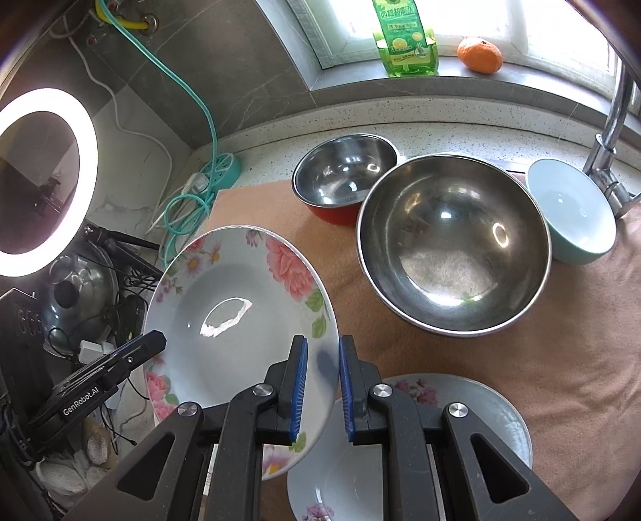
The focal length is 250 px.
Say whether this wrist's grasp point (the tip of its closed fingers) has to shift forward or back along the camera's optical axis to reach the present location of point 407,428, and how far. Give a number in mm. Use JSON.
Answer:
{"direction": "back", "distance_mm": 72}

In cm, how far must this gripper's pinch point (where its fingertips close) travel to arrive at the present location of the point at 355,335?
9.3

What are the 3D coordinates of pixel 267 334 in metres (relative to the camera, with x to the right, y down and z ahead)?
(-0.036, 0.037, 0.157)

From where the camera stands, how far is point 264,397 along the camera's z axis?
0.239 feet

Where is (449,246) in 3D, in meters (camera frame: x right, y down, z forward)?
(0.104, -0.026, 0.183)

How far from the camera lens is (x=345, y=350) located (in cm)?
10.5

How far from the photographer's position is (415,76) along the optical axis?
266mm

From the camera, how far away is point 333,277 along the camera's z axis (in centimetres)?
24.3

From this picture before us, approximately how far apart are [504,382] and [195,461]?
0.21 metres

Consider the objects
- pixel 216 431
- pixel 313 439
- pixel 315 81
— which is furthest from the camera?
pixel 315 81

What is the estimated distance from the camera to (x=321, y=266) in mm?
254

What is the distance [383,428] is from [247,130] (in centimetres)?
53.9

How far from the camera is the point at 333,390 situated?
110 mm

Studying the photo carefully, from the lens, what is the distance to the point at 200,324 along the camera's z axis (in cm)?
18.2

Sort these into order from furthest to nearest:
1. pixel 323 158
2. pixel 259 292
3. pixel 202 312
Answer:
pixel 323 158 > pixel 202 312 > pixel 259 292

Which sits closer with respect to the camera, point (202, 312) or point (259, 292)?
point (259, 292)

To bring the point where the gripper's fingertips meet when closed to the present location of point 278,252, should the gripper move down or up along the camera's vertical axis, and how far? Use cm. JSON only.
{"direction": "up", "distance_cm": 5.2}

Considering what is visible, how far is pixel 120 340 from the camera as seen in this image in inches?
15.71

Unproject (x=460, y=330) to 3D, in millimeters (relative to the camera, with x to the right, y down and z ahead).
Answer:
(82, 31, 128)

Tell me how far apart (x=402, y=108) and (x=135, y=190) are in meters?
0.55

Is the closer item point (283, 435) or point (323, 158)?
point (283, 435)

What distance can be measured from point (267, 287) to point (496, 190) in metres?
0.19

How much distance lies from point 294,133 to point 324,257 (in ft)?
1.04

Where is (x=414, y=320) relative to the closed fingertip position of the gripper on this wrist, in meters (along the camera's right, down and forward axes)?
(0.052, -0.012, 0.006)

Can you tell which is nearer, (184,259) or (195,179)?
(184,259)

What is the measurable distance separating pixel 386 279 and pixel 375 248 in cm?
2.4

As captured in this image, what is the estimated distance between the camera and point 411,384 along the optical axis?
16.1 centimetres
